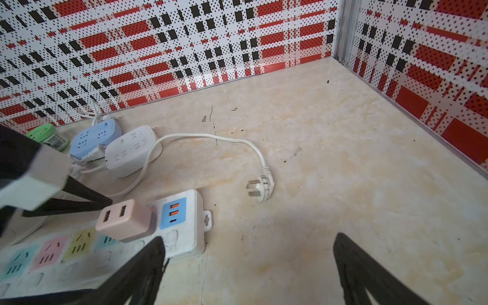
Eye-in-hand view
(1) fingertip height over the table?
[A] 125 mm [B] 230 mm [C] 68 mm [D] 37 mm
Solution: [A] 125 mm
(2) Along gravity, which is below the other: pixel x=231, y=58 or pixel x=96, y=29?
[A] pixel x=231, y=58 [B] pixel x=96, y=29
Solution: [A] pixel x=231, y=58
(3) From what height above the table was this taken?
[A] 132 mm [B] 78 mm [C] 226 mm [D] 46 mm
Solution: [C] 226 mm
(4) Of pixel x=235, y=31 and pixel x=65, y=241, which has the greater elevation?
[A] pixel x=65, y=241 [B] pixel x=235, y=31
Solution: [B] pixel x=235, y=31
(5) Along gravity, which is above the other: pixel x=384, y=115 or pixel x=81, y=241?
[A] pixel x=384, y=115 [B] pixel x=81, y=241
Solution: [B] pixel x=81, y=241
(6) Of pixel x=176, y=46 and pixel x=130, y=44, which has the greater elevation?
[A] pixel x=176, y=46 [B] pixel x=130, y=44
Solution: [B] pixel x=130, y=44
